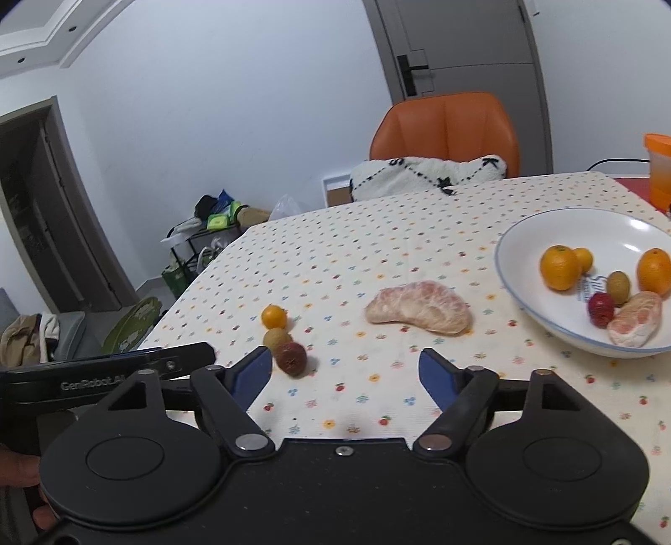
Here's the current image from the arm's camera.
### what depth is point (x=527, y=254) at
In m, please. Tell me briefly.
About 0.25 metres.

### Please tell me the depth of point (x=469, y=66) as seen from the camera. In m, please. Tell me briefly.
1.28 metres from the camera.

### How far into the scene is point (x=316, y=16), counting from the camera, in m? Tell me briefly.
About 1.26 metres.

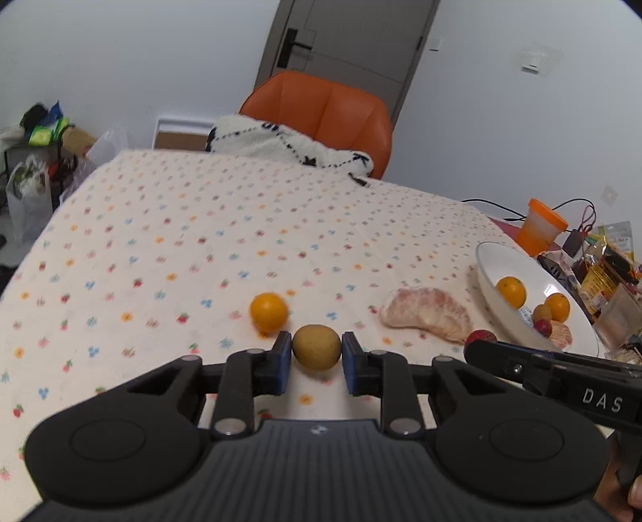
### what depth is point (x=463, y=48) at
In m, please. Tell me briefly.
About 1.10 metres.

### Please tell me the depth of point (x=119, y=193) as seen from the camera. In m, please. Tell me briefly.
0.26 metres from the camera.

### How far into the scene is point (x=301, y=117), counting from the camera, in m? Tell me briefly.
About 0.86 metres.

